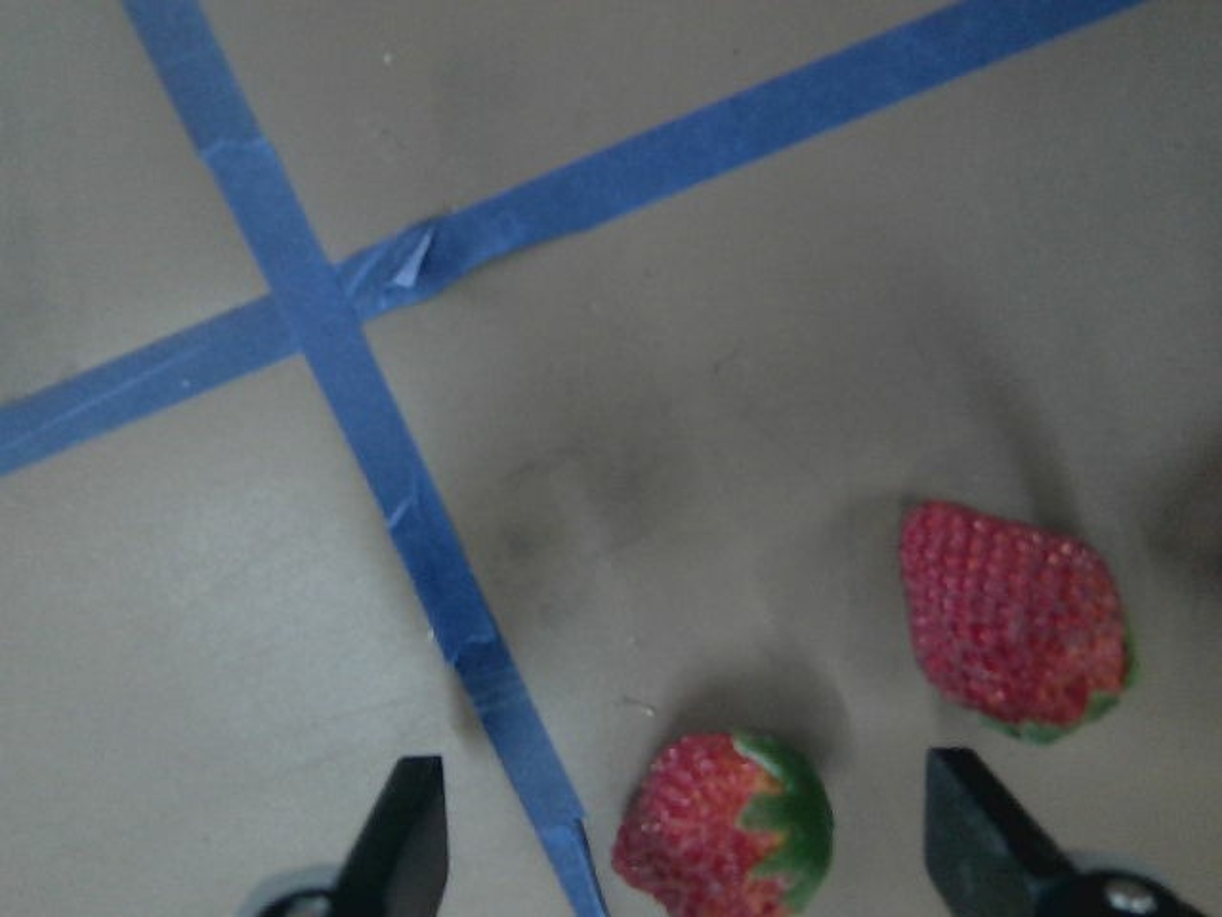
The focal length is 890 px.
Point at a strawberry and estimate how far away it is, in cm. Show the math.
Position in the image: (722, 835)
Edge pixels: (621, 825), (831, 825)
Apparent span = 831 - 621 = 210 px
Real span ≈ 3.5 cm
Distance = focal length × real span / apparent span = 890 × 3.5 / 210 = 14.8 cm
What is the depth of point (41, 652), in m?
0.152
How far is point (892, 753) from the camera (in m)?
0.163
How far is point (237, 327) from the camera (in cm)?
13.8
